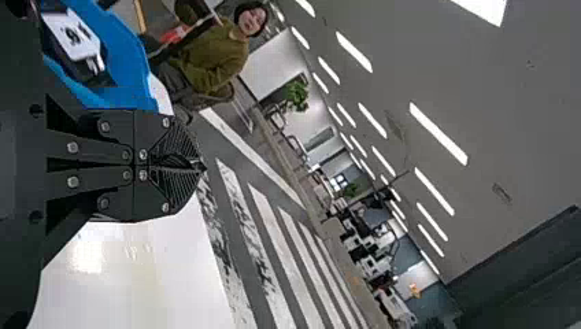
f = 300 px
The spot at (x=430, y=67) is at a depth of 352 cm.
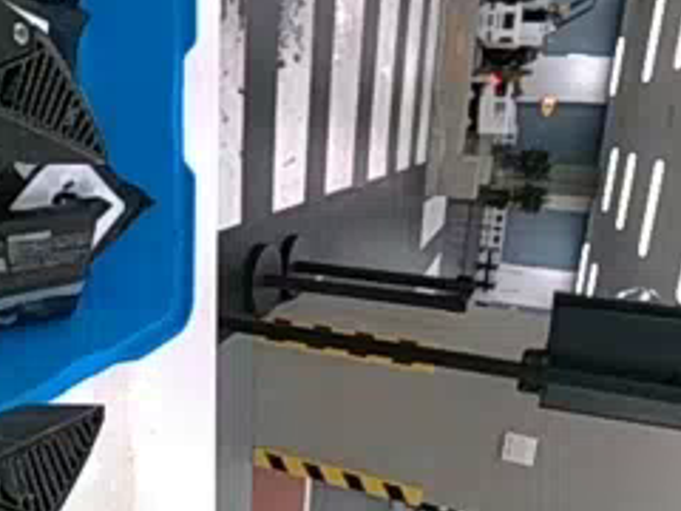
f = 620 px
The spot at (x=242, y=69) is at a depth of 231 cm.
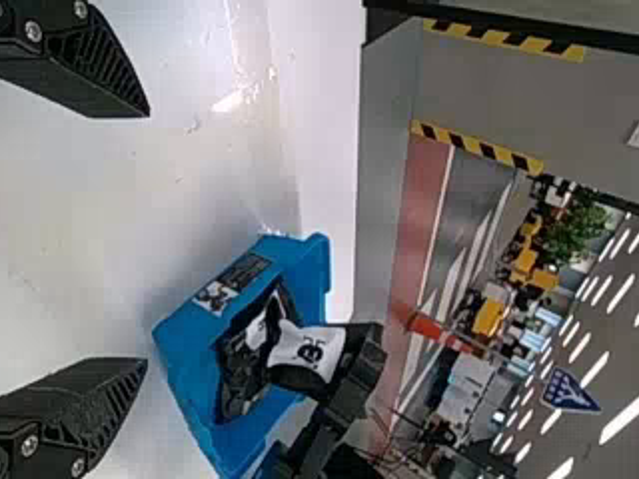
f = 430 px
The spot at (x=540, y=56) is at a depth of 207 cm.
